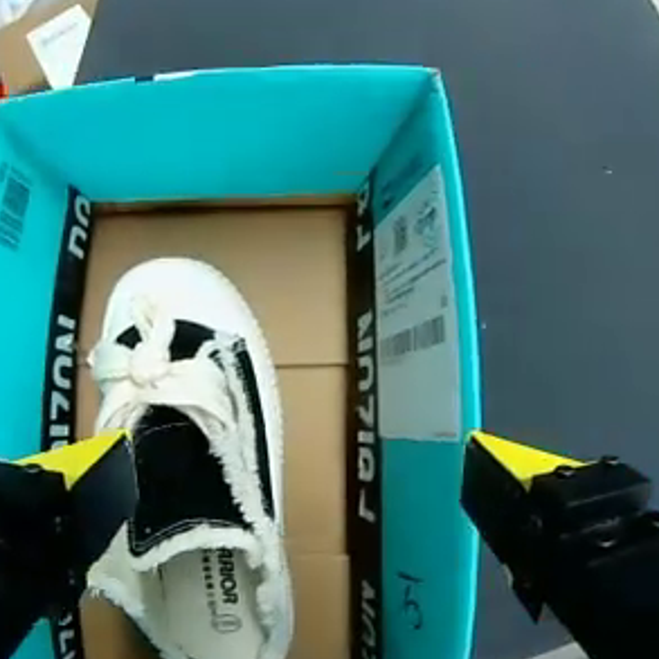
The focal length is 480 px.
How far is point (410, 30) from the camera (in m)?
0.385
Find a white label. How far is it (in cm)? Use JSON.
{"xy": [419, 374], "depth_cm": 19.2}
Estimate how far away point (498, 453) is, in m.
0.089
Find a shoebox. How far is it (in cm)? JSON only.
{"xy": [304, 181], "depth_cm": 28.6}
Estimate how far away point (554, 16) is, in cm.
40.5
